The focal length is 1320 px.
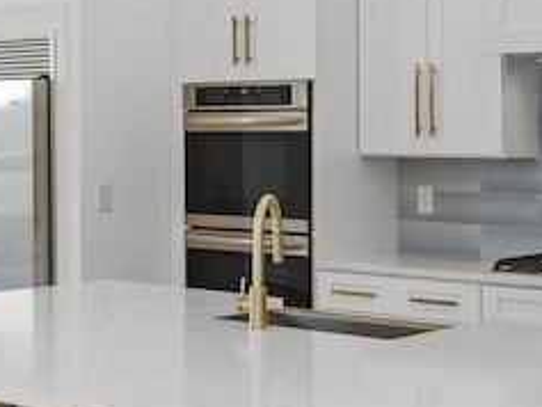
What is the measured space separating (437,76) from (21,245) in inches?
74.0

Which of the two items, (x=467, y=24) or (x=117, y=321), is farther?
(x=467, y=24)

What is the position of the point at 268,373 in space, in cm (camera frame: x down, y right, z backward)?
(36, 0, -281)

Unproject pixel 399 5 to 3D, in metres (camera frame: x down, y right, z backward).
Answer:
(-0.82, 0.53, -5.42)

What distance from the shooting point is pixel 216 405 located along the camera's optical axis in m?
2.52

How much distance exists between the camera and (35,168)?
562cm

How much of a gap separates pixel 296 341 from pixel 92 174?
2643 mm

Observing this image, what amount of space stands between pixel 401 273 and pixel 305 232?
499mm

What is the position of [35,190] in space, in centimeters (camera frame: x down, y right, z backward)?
(-6, -98, -562)

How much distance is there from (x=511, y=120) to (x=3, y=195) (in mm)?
2169

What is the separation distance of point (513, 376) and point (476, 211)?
3006 millimetres

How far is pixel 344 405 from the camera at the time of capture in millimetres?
2470

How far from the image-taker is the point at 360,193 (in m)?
5.68

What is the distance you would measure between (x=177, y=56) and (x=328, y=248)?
1.14 metres

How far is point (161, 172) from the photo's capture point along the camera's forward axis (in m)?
5.98

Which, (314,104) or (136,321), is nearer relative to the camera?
(136,321)

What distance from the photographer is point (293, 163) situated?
5464 millimetres

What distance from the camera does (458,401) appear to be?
247cm

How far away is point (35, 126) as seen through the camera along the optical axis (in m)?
5.62

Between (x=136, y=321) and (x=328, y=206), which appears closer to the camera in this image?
(x=136, y=321)

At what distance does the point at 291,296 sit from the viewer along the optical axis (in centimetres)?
557
